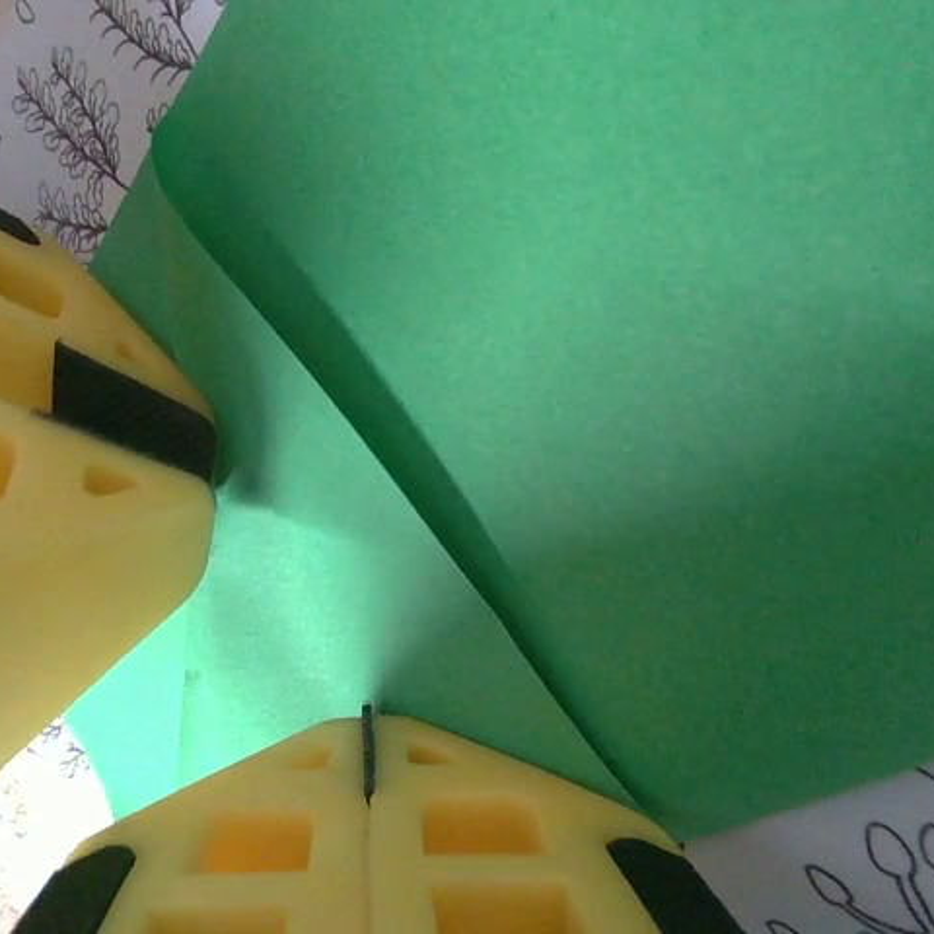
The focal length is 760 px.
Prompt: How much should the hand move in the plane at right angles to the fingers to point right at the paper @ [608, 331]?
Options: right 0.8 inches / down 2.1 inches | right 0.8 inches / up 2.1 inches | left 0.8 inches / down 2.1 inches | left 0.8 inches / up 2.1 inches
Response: right 0.8 inches / up 2.1 inches

